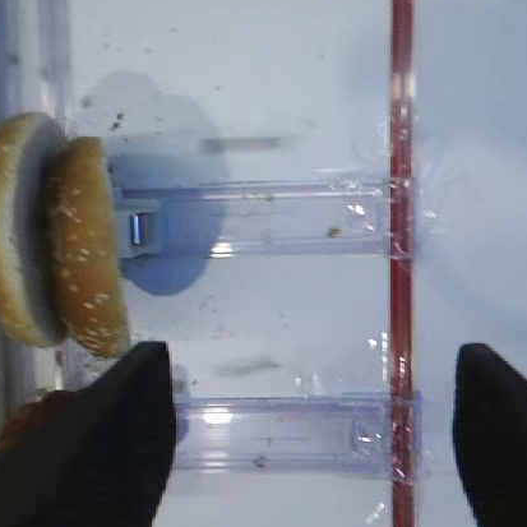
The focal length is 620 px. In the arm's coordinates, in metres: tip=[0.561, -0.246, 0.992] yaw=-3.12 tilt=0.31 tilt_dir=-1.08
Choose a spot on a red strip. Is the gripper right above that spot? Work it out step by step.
Red strip: at (401, 465)
Spot straight below the gripper: (366, 250)
Error right in the picture ~ 0.018 m
Error up in the picture ~ -0.105 m
Picture right, in the arm's axes = (cos(yaw), sin(yaw)) = (cos(-3.12), sin(-3.12)) = (-1.000, -0.022)
Picture up, in the arm's axes = (-sin(yaw), cos(yaw)) = (0.022, -1.000)
Move = error right * picture right + error up * picture up = 0.018 * (-1.000, -0.022) + (-0.105) * (0.022, -1.000) = (-0.020, 0.105) m
Target = tip + move = (0.561, -0.246) + (-0.020, 0.105) = (0.541, -0.141) m
Distance to move = sqrt((-0.020)**2 + 0.105**2) = 0.107 m
Lined up (within 0.02 m)? 0.107 >= 0.02, so no
